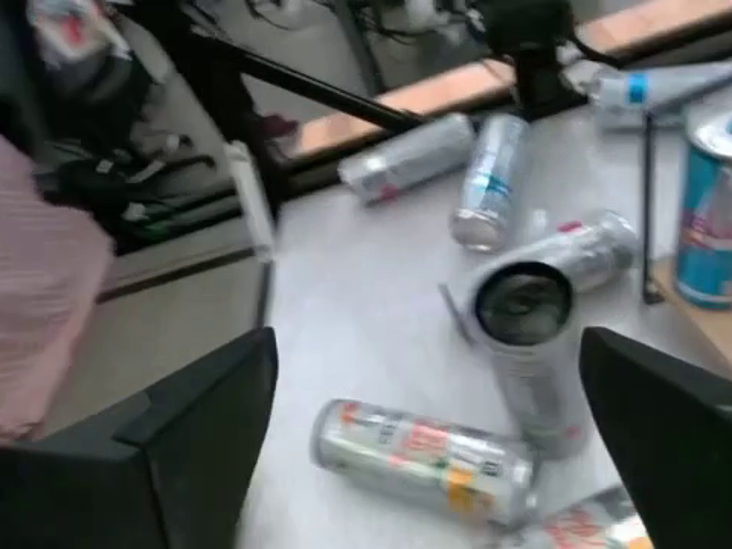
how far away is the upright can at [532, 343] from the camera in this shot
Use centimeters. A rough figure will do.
25
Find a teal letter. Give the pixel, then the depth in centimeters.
Not in this picture
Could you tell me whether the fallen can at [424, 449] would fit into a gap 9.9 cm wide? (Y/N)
Y
